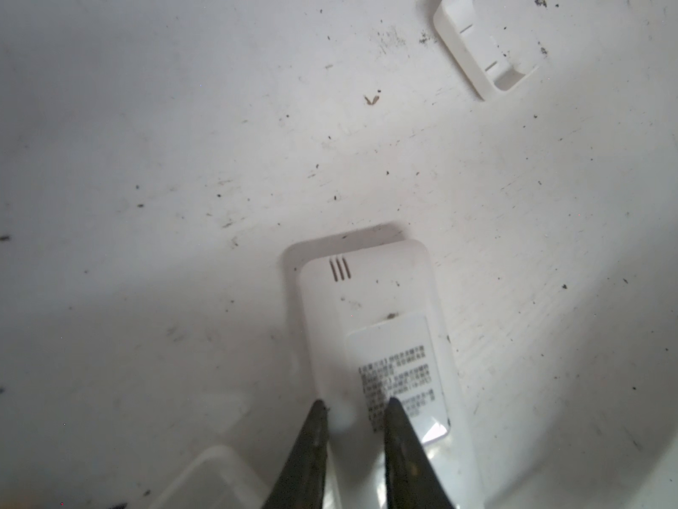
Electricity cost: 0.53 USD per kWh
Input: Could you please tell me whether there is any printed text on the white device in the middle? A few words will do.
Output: Yes, there is.
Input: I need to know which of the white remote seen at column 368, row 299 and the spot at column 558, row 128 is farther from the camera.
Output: The spot at column 558, row 128.
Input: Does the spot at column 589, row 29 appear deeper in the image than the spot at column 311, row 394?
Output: Yep.
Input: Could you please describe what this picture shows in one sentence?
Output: A white, remote-like device with printed text on it lies on a dirty, speckled white surface near other white plastic pieces, with the dark tips of a gripper at the bottom.
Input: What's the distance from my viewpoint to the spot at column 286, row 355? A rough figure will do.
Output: About 11cm.
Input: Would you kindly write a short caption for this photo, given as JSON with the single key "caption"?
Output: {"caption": "A white handheld device on a speckled white surface"}
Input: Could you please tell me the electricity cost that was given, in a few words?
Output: 0.53 USD per kWh
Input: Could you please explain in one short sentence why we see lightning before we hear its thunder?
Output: Light travels through air much faster than sound does.
